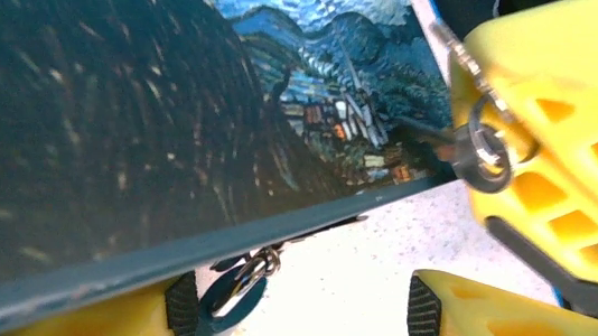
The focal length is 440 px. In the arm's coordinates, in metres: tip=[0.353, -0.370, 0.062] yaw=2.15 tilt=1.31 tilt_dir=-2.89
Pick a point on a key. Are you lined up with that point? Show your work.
Key: pixel (477, 71)
Where the gripper would land if lowered straight down: (163, 330)
Error right in the picture ≈ -0.011 m, after correcting for the viewing angle (in raw pixels, the point is right of the landing spot)
Error up in the picture ≈ 0.025 m
Picture right, in the arm's axes = (cos(yaw), sin(yaw)) = (cos(2.15), sin(2.15)) = (-0.547, 0.837)
Picture up, in the arm's axes = (-sin(yaw), cos(yaw)) = (-0.837, -0.547)
Move = error right · picture right + error up · picture up = -0.011 · (-0.547, 0.837) + 0.025 · (-0.837, -0.547) = (-0.015, -0.023) m
New position = tip + move = (0.353, -0.370) + (-0.015, -0.023) = (0.338, -0.393) m
Length of the move = √((-0.015)² + (-0.023)²) = 0.027 m
Lined up (within 0.02 m)? 0.027 ≥ 0.02, so no
